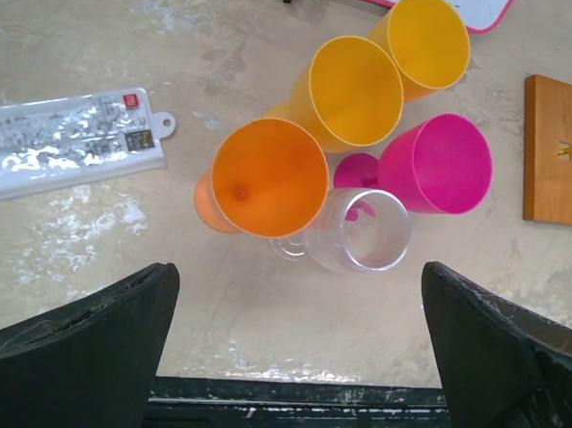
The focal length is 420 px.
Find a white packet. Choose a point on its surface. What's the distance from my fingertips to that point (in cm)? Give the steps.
Where the fingertips would meet: at (297, 270), depth ≈ 14.8 cm
White packet: at (16, 150), depth ≈ 36.4 cm
Forward = object depth - fingertip depth = 36.4 - 14.8 = 21.6 cm
Right of the fingertips ≈ -26.1 cm
Down from the fingertips ≈ -6.9 cm
Straight-line distance = √(forward² + right² + down²) = √(21.6² + (-26.1)² + (-6.9)²) = 34.6 cm
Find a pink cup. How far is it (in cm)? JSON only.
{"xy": [431, 170], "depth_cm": 41.6}
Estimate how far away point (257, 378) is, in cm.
43.2
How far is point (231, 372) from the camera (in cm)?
42.3
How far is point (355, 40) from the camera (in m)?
0.319
